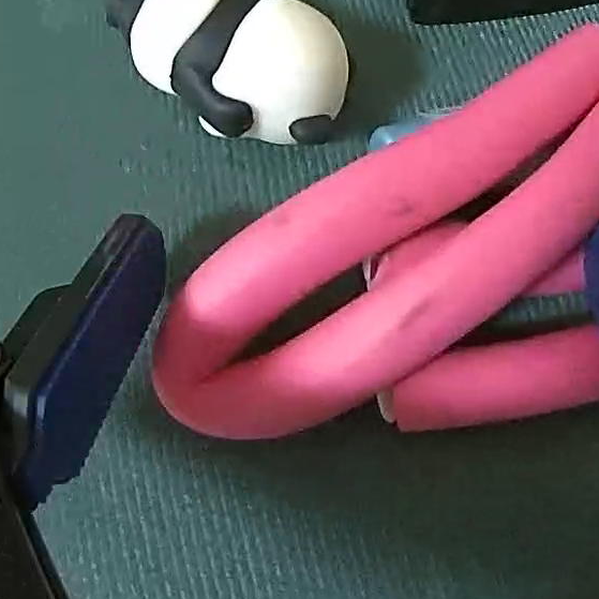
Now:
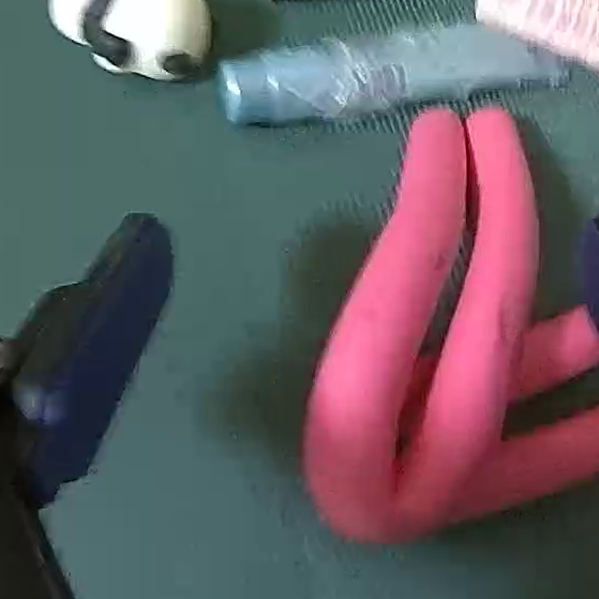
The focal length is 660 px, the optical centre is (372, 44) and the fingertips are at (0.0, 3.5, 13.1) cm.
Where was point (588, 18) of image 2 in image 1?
out of view
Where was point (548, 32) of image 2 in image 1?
out of view
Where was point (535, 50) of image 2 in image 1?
out of view
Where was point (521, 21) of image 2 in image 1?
out of view
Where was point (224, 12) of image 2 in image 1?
[358, 44]
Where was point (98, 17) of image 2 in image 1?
[203, 69]
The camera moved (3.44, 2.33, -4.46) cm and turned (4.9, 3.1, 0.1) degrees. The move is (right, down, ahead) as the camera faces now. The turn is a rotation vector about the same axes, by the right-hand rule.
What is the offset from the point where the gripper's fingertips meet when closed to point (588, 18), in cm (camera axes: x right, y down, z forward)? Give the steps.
Match in image 1: out of view, so can't triangulate
Estimated depth ≈ 19.0 cm
Right of the camera ≈ 6.5 cm
Down from the camera ≈ -0.8 cm
From the fingertips = (right, down, depth) - fingertips = (6.5, -0.8, 19.0) - (0.0, 3.5, 13.1) = (6.5, -4.3, 5.9) cm
Between the fingers? no
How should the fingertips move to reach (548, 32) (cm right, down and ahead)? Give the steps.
Match in image 1: out of view, so can't triangulate
Estimated depth ≈ 18.9 cm
Right of the camera ≈ 5.2 cm
Down from the camera ≈ -0.4 cm
From the fingertips = (right, down, depth) - fingertips = (5.2, -0.4, 18.9) - (0.0, 3.5, 13.1) = (5.2, -3.9, 5.8) cm
Between the fingers? no
